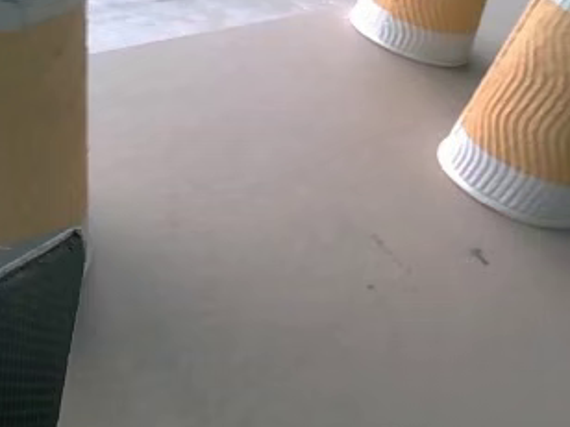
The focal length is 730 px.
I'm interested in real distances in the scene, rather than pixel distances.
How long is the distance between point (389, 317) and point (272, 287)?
0.116 ft

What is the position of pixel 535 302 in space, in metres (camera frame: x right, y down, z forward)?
(0.082, 0.029, 0.240)

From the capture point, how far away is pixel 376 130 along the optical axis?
0.317 m

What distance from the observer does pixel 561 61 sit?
10.31 inches

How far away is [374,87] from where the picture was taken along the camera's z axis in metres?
0.348

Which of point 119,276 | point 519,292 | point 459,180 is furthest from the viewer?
point 459,180

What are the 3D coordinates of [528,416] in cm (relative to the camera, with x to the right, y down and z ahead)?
(6.4, 5.4, 19.4)

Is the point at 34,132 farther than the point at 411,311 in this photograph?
No

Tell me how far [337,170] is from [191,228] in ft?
0.252

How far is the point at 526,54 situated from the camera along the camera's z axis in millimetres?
270

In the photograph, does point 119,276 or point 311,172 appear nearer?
point 119,276

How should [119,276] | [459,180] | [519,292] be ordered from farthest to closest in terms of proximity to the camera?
[459,180]
[519,292]
[119,276]

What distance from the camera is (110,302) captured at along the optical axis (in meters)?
0.187

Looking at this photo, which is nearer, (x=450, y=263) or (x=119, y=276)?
(x=119, y=276)

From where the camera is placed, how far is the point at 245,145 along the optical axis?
27.5 cm

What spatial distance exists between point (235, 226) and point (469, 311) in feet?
0.253

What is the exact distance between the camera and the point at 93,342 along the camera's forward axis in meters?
0.174

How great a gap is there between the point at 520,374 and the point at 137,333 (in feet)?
0.354

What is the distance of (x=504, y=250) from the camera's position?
0.860ft

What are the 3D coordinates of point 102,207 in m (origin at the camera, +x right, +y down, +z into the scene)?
(-0.054, -0.002, 0.218)

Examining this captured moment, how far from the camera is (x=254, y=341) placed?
191 millimetres

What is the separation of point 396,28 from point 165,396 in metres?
0.284

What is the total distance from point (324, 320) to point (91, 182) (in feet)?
0.277
